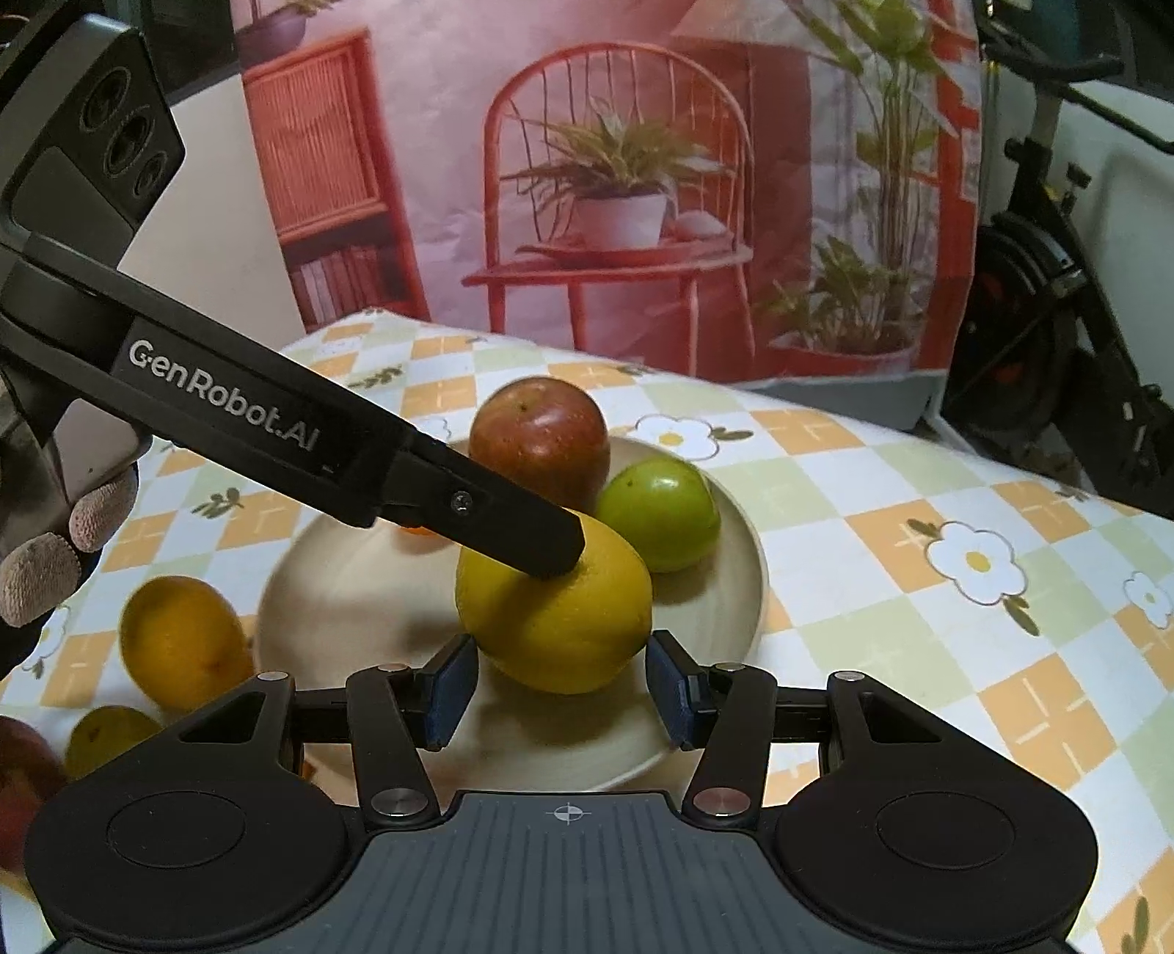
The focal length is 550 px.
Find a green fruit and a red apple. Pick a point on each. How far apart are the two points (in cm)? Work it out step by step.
Green fruit: pixel (658, 501), depth ≈ 19.7 cm
Red apple: pixel (540, 432), depth ≈ 21.8 cm
Gap across the image ≈ 5.2 cm
Depth gap = 21.8 − 19.7 = 2.1 cm
Total distance = √(gap across the image² + depth gap²) = √(5.2² + 2.1²) = 5.6 cm
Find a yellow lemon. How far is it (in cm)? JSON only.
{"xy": [181, 637], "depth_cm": 16.4}
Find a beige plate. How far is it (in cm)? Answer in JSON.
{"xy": [348, 601], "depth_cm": 22.7}
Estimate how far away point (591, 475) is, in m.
0.23
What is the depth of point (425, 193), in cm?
68.6
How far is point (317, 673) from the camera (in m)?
0.19
